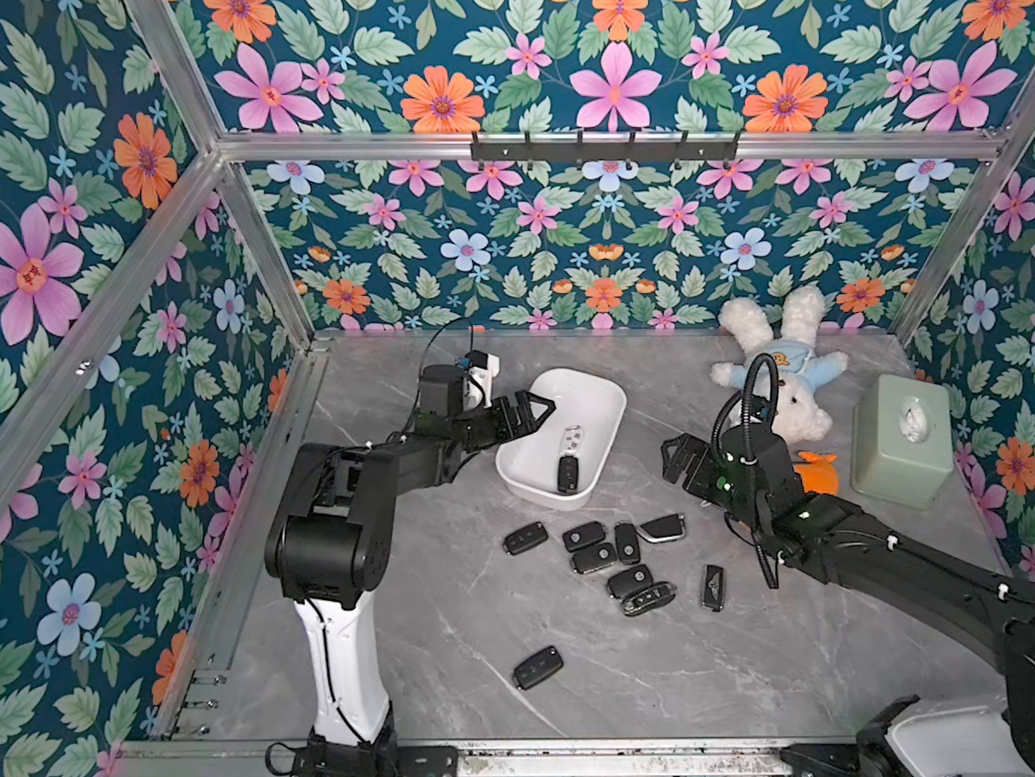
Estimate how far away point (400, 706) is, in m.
0.81
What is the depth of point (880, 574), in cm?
55.0
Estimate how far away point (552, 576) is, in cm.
91.8
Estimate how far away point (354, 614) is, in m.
0.57
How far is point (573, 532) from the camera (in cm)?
94.4
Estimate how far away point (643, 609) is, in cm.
87.7
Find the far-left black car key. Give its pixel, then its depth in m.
(517, 541), 0.941 m
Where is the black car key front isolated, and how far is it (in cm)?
(542, 665), 82.7 cm
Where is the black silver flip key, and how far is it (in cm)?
(658, 530), 95.8 cm
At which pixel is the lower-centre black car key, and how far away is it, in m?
(625, 582), 0.905 m
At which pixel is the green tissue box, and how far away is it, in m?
(903, 441), 0.962 m
